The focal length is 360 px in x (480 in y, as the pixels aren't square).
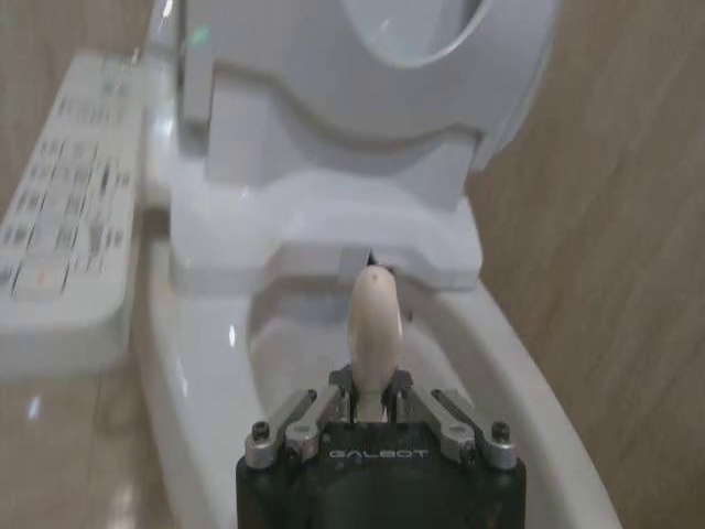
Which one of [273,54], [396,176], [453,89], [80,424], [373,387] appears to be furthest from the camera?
[80,424]

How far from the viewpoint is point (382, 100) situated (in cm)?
37.3

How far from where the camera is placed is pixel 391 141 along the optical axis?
0.41 meters

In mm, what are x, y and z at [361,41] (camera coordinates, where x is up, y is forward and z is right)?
(157, 329, 4)

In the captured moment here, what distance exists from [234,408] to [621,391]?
645mm

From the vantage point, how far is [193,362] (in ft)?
0.89

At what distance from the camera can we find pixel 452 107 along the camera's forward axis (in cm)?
40.3

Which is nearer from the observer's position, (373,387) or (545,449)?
(373,387)

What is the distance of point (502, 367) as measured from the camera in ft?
1.32

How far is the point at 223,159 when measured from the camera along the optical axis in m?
0.35

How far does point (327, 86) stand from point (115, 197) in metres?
0.20

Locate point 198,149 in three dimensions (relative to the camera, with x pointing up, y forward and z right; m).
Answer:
(0.087, 0.348, -0.155)

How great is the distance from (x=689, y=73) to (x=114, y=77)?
76.0 centimetres

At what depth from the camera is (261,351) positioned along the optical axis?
425mm

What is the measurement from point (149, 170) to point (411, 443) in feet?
1.02

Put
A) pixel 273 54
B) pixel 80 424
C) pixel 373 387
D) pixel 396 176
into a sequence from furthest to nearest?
pixel 80 424, pixel 396 176, pixel 273 54, pixel 373 387

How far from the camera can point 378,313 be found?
0.16m

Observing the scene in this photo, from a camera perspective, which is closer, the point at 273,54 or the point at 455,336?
the point at 273,54

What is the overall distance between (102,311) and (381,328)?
14.9cm

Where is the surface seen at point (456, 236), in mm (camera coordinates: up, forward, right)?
(32, 478, 132)

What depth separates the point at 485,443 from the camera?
0.407 feet

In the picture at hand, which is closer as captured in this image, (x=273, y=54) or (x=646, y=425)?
(x=273, y=54)

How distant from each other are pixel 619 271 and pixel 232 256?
24.61 inches
